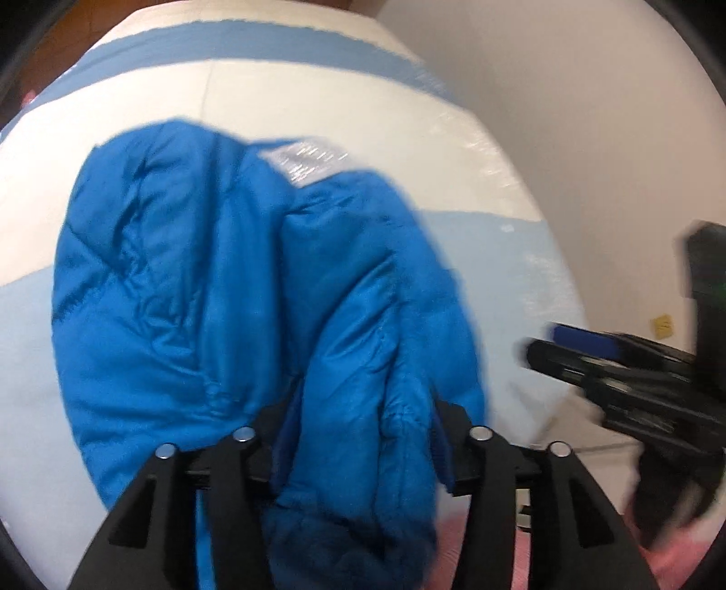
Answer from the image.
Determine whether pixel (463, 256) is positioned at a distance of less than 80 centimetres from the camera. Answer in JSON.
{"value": true}
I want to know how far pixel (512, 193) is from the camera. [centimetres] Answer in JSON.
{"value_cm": 48.6}
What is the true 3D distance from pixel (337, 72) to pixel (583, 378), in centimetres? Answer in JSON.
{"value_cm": 56.4}
